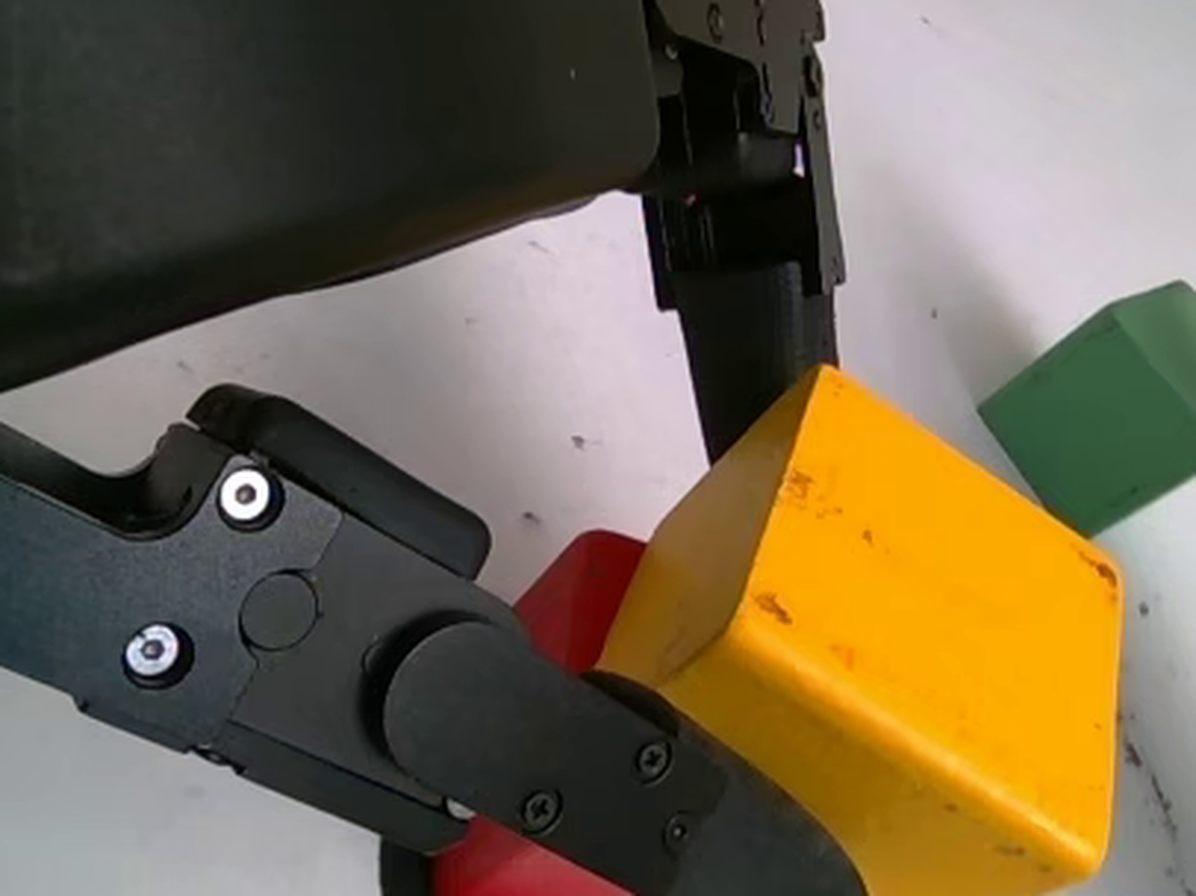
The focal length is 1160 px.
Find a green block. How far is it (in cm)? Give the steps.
Position in the image: (1153, 393)
Opposite edges: (1077, 331), (1185, 482)
Apparent size = sqrt((1185 - 1077)**2 + (482 - 331)**2) = 186 px
Actual size ~ 4.5 cm
Depth = focal length * actual size / apparent size = 1160 * 4.5 / 186 = 28.1 cm
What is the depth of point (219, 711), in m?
0.083
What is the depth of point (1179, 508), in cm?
33.9
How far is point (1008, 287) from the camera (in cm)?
35.8
